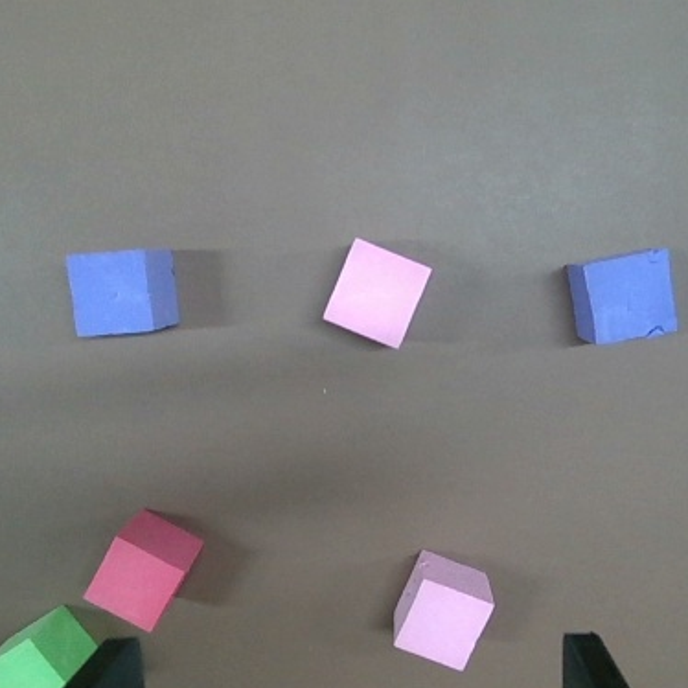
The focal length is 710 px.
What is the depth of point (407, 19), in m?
0.53
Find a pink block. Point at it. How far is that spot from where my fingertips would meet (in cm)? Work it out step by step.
Where the fingertips would meet: pixel (354, 642), depth ≈ 16.4 cm
Pink block: pixel (444, 611), depth ≈ 54.6 cm
Ahead = object depth - fingertip depth = 54.6 - 16.4 = 38.2 cm
Right of the fingertips ≈ 4.4 cm
Down from the fingertips ≈ 11.5 cm
Straight-line distance = sqrt(ahead^2 + right^2 + down^2) = sqrt(38.2^2 + 4.4^2 + 11.5^2) = 40.1 cm
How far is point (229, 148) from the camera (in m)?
0.55
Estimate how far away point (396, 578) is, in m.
0.60
